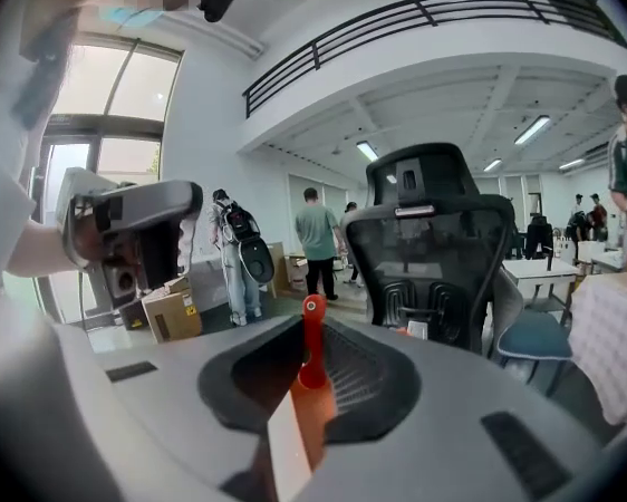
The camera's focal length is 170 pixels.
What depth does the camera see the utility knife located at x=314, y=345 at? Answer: About 10.7 cm
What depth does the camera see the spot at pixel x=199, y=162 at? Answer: About 186.6 cm
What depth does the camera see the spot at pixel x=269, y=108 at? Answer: About 182.5 cm
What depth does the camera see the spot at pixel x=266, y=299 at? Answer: About 256.3 cm
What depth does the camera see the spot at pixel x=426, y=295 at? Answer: About 49.6 cm
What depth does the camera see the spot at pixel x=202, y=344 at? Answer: About 6.6 cm
